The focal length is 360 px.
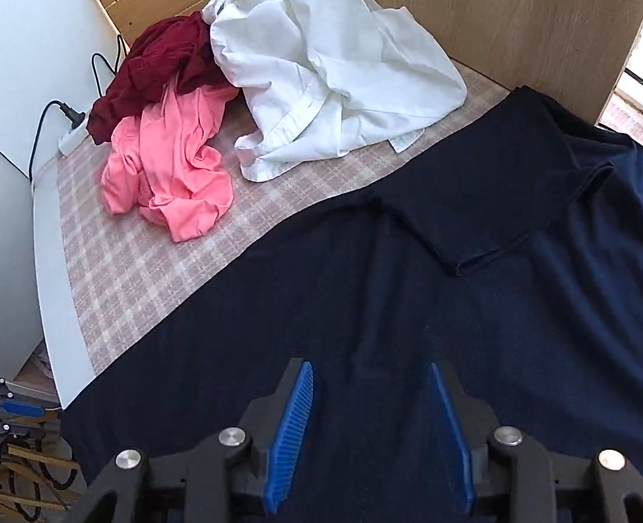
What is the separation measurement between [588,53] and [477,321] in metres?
0.30

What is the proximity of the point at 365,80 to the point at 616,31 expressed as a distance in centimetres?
27.9

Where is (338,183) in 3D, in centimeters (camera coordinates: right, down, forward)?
(1.6, -8.0, 36.8)

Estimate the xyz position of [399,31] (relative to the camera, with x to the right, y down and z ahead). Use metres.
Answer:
(0.086, -0.281, 0.367)

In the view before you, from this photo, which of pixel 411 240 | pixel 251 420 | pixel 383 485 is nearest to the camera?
pixel 251 420

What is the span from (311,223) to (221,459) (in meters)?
0.29

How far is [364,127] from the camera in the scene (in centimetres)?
37.0

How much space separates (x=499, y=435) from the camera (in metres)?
0.07

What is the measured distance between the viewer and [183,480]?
72 millimetres

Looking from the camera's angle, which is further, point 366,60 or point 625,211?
point 366,60

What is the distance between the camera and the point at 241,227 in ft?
1.24

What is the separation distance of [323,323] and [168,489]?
24.0 centimetres

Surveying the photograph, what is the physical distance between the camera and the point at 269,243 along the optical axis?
1.158 ft

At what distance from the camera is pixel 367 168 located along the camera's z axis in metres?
0.37

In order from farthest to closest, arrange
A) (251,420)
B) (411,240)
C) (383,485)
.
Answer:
(411,240) → (383,485) → (251,420)

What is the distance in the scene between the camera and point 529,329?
251mm

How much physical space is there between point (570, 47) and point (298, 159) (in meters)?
0.32

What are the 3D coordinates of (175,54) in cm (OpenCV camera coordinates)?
(-18.5, -24.8, 36.1)

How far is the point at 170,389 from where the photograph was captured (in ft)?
1.05

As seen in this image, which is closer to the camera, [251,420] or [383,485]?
[251,420]

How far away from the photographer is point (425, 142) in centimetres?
36.9

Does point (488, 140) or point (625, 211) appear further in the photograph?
point (488, 140)

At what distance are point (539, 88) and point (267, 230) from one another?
0.35 metres
